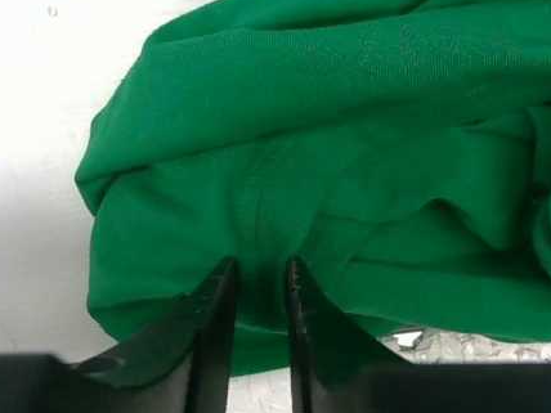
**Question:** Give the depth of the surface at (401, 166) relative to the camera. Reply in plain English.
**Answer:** From where the picture was taken, the surface at (401, 166) is about 6.3 in away.

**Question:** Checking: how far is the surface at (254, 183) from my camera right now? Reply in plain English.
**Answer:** The depth at the surface at (254, 183) is 6.0 in.

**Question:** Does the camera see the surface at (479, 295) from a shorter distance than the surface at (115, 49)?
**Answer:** yes

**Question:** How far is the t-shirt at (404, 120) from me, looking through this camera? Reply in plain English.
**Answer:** Along the camera's viewing axis, the t-shirt at (404, 120) is 6.0 in out.

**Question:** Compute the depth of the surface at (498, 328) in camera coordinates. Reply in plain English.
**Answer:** Measured from the camera, the surface at (498, 328) is 6.8 in away.

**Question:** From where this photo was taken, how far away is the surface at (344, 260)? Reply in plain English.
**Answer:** Looking through the camera, the surface at (344, 260) is about 6.4 in away.

